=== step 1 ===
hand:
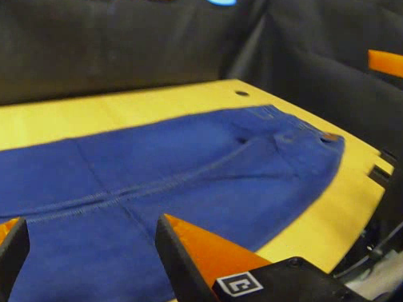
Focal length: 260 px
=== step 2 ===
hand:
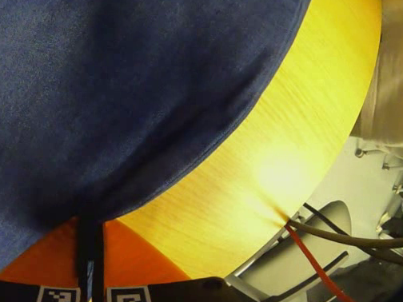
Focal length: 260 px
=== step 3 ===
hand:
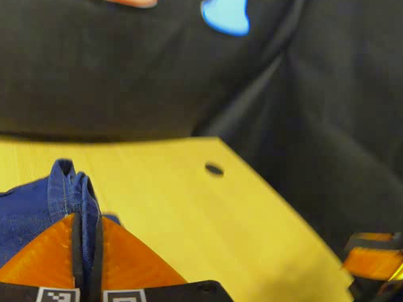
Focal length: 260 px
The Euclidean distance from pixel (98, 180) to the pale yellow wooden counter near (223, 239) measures twenty-five centimetres.
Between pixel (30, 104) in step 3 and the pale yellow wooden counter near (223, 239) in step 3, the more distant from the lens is the pale yellow wooden counter near (223, 239) in step 3.
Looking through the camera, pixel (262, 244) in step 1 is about thirty-three centimetres away.
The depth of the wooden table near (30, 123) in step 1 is fifty centimetres.
